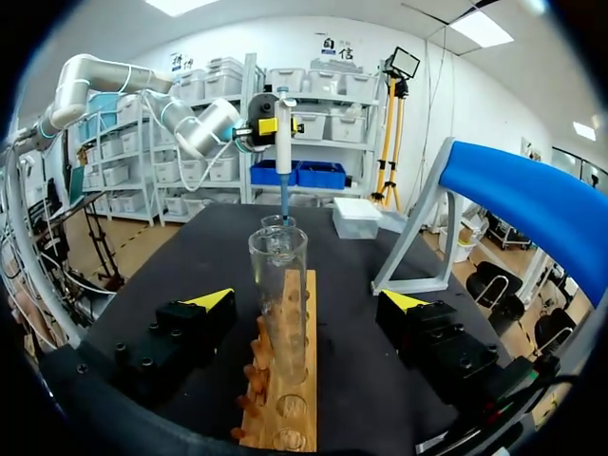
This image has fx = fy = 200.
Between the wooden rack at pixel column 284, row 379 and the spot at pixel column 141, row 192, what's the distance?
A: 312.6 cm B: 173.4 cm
A
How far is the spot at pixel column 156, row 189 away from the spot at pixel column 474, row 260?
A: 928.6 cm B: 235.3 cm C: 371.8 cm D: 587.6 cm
C
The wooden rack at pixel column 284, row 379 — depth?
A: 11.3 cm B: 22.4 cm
A
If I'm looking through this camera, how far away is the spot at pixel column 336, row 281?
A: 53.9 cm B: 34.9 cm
B
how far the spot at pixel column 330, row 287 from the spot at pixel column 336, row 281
2.0 cm.
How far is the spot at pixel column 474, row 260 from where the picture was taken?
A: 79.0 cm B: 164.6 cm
B
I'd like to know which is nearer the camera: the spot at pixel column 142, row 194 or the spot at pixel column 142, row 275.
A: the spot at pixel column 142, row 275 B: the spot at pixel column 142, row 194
A
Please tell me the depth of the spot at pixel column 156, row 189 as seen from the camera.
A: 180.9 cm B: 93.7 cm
A
